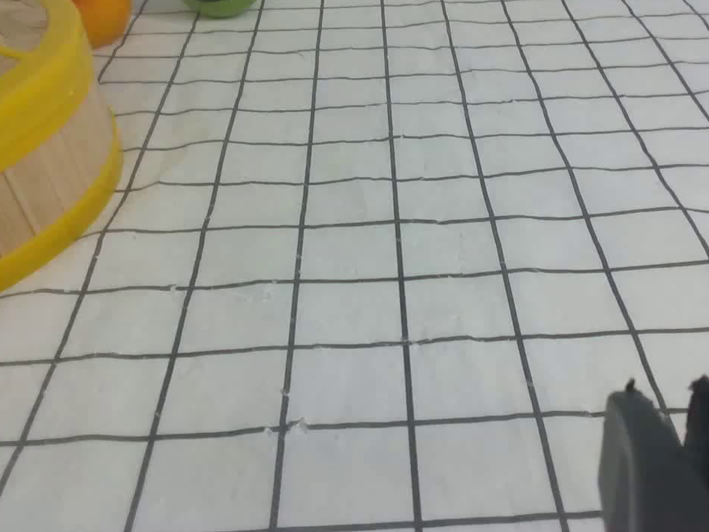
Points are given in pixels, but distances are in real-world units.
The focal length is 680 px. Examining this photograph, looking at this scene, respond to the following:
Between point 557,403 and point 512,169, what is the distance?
0.159m

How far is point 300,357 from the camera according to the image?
0.285m

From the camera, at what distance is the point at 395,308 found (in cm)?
30.2

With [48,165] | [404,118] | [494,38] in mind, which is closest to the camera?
[48,165]

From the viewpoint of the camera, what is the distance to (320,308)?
1.001 ft

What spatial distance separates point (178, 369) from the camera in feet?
0.937

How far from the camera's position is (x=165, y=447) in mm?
258

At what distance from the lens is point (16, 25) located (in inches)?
13.61

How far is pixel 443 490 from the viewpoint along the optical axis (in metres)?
0.235

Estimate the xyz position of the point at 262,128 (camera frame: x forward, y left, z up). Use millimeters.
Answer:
(425, 56, 84)

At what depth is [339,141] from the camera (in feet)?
1.340

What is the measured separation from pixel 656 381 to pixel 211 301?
7.63 inches

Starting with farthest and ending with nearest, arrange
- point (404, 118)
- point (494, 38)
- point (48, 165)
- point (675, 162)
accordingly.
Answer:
point (494, 38), point (404, 118), point (675, 162), point (48, 165)

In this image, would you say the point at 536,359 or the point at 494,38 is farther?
the point at 494,38

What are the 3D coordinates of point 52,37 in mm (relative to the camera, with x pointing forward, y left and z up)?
(334, 141, 107)

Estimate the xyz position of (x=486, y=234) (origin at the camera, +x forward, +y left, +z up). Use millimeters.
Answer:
(336, -66, 16)

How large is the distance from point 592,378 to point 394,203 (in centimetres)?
14.2

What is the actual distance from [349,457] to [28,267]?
0.610 ft

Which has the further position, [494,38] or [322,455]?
[494,38]

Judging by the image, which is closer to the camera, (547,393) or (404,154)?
(547,393)

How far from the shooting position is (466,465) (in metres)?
0.242

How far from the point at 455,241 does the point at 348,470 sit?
0.134 meters

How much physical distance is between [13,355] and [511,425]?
0.208 m
